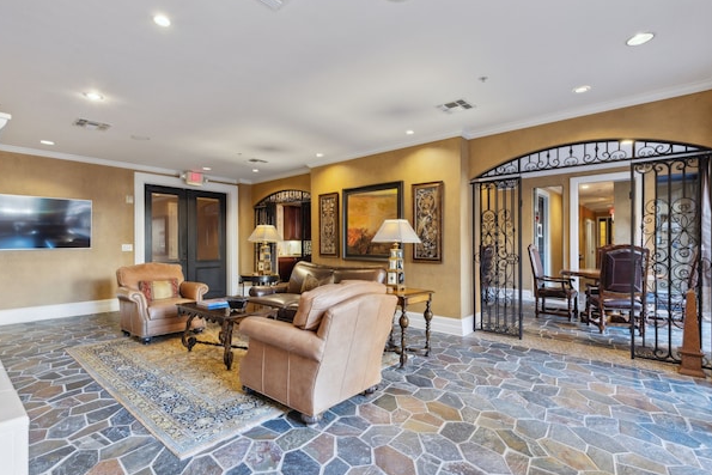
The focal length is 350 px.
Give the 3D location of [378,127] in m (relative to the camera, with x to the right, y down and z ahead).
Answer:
(0.30, -1.46, 4.71)

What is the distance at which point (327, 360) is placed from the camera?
7.76 feet

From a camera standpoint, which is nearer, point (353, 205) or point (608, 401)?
point (608, 401)

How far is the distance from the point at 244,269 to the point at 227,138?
410 cm

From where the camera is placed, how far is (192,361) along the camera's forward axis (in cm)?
364

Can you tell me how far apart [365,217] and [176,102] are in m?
3.14

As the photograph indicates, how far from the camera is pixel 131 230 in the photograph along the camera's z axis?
6.64 metres

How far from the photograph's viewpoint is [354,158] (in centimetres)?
603

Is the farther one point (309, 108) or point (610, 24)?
point (309, 108)

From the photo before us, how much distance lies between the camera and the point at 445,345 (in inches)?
172

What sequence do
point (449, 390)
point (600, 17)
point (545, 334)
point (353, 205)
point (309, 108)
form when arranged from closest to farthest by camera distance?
point (600, 17) < point (449, 390) < point (309, 108) < point (545, 334) < point (353, 205)

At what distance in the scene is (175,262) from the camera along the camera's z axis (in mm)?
7350

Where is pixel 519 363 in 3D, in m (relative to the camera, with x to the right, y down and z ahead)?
(1.73, 1.33, 3.74)

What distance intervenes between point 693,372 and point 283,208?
7778 millimetres

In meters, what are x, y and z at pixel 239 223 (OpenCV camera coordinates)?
(-2.82, -0.34, 8.45)

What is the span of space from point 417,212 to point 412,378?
2616mm

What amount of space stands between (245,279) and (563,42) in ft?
21.4

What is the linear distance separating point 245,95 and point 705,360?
5564 mm

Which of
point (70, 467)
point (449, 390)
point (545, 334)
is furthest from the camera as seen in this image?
point (545, 334)

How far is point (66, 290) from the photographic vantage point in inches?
231

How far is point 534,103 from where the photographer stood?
13.1ft

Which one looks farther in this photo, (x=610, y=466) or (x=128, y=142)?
(x=128, y=142)

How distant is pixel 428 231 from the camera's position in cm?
513
